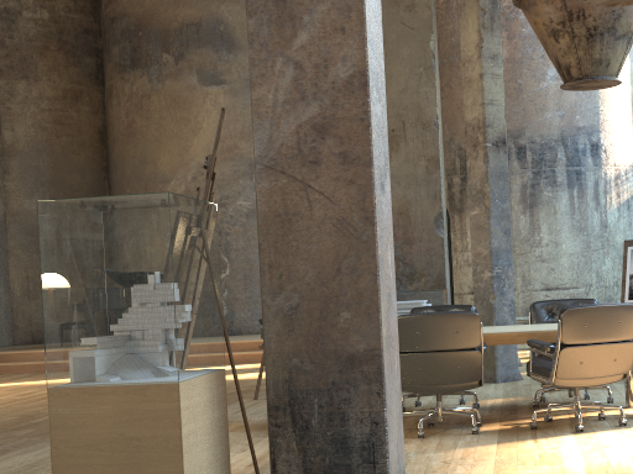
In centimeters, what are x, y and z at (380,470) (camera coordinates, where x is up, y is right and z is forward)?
(-119, 32, 544)

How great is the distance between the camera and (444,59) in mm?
19272

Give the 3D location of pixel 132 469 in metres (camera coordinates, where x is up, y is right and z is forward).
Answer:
(-1.01, -0.79, 4.72)

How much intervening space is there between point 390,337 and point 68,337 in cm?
4121

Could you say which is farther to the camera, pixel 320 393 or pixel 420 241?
pixel 420 241

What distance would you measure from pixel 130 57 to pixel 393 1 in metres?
8.96

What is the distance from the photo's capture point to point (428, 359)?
24.7 ft

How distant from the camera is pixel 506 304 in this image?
11.4 m

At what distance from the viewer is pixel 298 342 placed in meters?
5.54

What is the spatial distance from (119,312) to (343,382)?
44313 millimetres

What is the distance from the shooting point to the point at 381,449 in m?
5.44

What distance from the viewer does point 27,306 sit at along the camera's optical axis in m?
20.5

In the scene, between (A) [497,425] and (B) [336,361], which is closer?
(B) [336,361]

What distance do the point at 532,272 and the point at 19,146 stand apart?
9.71 metres

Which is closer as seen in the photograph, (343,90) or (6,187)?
(343,90)

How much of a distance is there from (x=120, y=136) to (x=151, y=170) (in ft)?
3.84

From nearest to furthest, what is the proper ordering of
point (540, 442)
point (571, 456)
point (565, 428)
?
point (571, 456), point (540, 442), point (565, 428)

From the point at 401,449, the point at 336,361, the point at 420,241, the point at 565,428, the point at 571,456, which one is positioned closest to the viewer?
the point at 336,361

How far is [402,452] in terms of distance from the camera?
602 cm

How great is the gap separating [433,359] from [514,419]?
1.20 metres

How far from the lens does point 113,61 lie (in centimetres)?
2094

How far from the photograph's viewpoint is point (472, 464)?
6346 millimetres

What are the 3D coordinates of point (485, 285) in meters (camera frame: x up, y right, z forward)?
(-0.52, 1.79, 11.42)
